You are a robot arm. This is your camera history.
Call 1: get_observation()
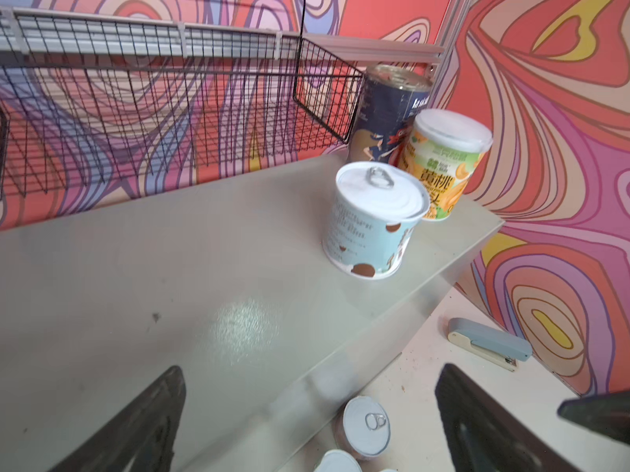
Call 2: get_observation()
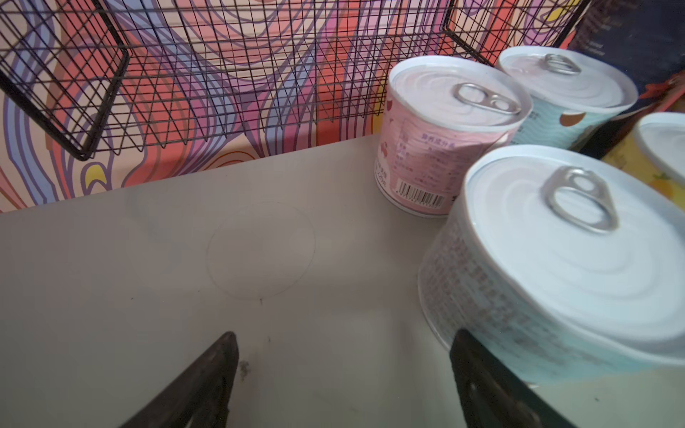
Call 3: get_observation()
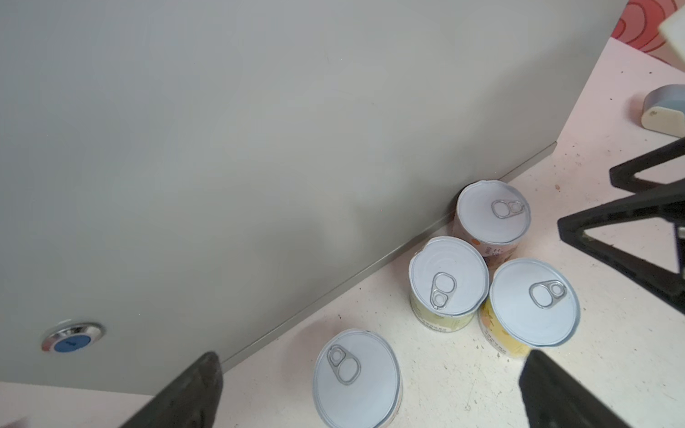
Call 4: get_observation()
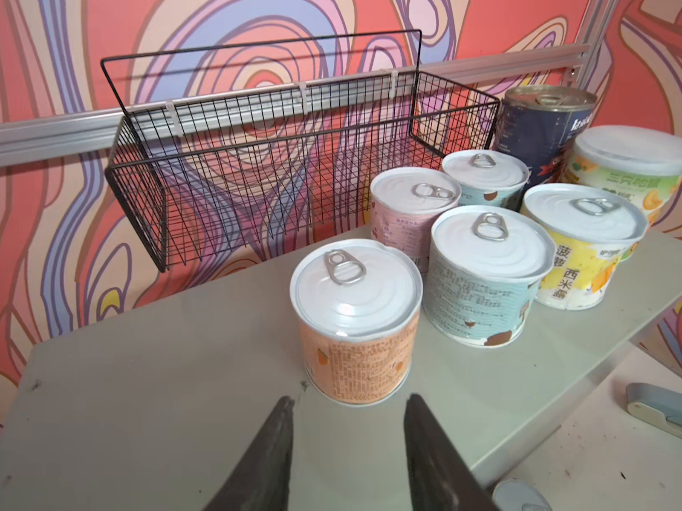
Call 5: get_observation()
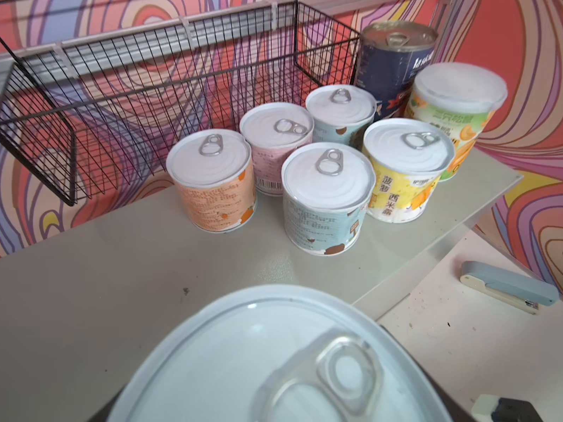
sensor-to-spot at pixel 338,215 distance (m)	0.173
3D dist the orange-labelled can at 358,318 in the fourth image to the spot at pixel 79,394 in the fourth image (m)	0.192
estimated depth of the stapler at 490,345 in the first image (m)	0.564
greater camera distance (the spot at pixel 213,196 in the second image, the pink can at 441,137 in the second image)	spot at pixel 213,196 in the second image
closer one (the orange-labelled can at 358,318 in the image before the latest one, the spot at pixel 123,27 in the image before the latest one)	orange-labelled can at 358,318 in the image before the latest one
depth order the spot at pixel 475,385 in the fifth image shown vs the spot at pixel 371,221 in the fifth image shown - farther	spot at pixel 475,385 in the fifth image shown
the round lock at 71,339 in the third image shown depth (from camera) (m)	0.203
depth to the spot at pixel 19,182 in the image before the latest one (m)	0.324
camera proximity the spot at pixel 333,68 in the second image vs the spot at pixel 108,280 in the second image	spot at pixel 108,280 in the second image
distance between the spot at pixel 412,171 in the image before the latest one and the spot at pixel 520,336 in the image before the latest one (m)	0.154
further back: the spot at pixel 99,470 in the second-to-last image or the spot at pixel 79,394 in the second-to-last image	spot at pixel 79,394 in the second-to-last image
